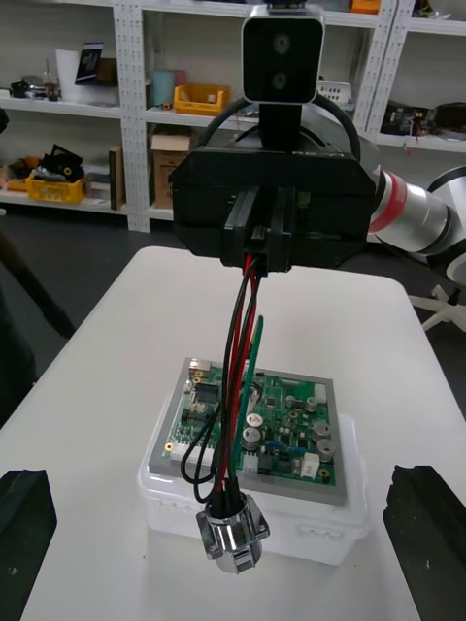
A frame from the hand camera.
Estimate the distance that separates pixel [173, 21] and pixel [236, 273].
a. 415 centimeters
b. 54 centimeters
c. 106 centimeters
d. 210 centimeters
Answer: d. 210 centimeters
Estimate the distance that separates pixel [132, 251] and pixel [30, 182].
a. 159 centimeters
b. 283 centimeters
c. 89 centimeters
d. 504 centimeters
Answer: c. 89 centimeters
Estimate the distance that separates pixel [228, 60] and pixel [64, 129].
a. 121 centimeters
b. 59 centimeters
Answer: a. 121 centimeters
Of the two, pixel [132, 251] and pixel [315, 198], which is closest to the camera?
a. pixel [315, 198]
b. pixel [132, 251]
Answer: a. pixel [315, 198]
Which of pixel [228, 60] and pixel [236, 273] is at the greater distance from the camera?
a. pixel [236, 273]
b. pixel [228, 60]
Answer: b. pixel [228, 60]
